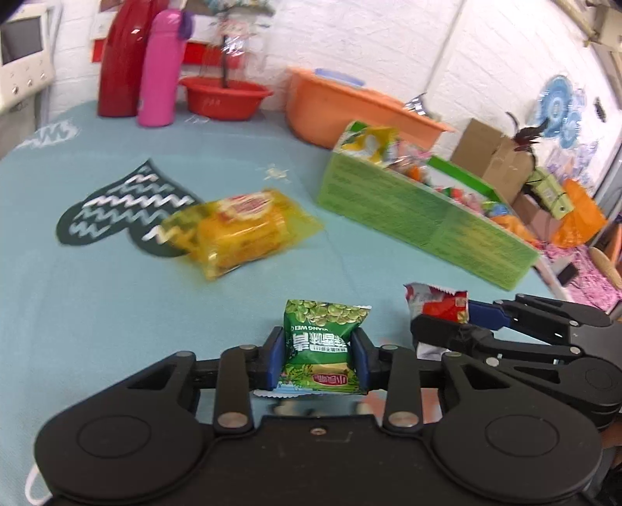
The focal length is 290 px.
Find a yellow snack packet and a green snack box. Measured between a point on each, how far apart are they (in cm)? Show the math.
Yellow snack packet: pixel (229, 232), depth ≈ 17.8 cm
Green snack box: pixel (379, 197), depth ≈ 28.3 cm
Gap across the image ≈ 12.7 cm
Depth gap = 28.3 - 17.8 = 10.5 cm
Straight-line distance = sqrt(gap across the image^2 + depth gap^2) = sqrt(12.7^2 + 10.5^2) = 16.5 cm
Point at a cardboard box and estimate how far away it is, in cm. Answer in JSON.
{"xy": [484, 151], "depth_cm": 70.9}
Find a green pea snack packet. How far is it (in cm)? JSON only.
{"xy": [318, 329], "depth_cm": 14.0}
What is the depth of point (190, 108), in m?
0.434
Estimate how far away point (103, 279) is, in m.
0.158
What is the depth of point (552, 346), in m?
0.119
